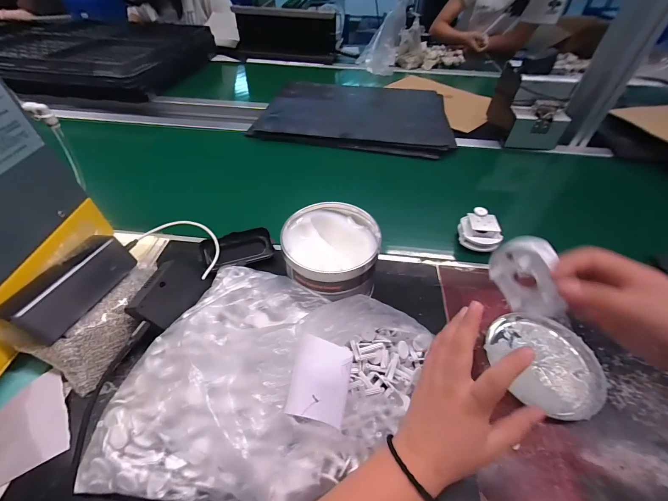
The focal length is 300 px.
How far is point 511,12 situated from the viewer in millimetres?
1327

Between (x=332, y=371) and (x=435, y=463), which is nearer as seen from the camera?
(x=435, y=463)

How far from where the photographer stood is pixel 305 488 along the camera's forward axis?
28.0 cm

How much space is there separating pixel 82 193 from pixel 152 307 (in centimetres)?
21.7

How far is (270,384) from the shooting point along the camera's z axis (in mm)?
264

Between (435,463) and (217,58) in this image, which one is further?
(217,58)

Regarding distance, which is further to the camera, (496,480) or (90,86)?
(90,86)

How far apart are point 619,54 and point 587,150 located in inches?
8.16

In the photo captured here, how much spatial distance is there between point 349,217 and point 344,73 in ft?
3.59

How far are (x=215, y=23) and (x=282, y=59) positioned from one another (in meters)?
0.39

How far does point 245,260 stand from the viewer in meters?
0.47

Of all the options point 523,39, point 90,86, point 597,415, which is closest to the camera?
point 597,415

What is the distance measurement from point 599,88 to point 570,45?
0.99 meters

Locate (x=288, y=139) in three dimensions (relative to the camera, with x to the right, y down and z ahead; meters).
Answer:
(-0.117, -0.290, 0.784)

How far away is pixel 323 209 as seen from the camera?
1.443ft

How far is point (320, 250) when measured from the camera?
42.4cm

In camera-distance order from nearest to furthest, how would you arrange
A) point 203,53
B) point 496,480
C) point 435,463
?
point 435,463, point 496,480, point 203,53

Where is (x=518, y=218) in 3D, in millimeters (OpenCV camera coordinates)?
(595, -102, 974)

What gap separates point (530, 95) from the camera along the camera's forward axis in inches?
27.51

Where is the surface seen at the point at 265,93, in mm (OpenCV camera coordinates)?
(-307, -704, 1352)

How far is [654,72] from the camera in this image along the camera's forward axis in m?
1.29

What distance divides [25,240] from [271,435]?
388 millimetres

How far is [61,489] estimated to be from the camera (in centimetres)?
28.7
